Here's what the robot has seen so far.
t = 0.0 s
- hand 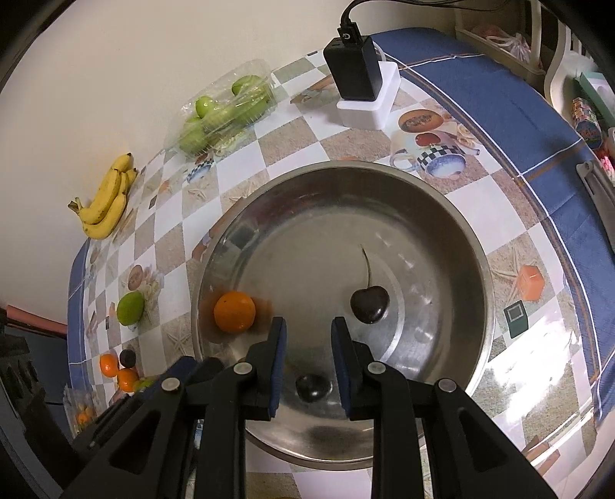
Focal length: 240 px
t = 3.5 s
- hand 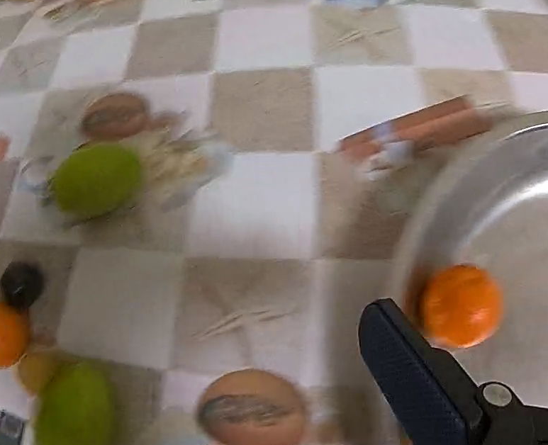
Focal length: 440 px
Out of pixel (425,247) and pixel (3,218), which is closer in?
pixel (425,247)
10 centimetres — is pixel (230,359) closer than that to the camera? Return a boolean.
false
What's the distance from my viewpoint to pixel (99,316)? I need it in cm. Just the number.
21.2
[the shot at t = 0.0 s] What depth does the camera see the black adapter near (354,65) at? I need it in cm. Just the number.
14.9
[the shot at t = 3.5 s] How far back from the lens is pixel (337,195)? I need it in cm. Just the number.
22.5
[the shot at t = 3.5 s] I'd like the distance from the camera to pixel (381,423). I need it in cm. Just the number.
15.5
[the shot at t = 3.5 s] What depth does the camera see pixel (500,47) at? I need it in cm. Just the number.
25.0
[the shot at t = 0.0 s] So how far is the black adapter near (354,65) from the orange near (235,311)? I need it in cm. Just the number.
23.5
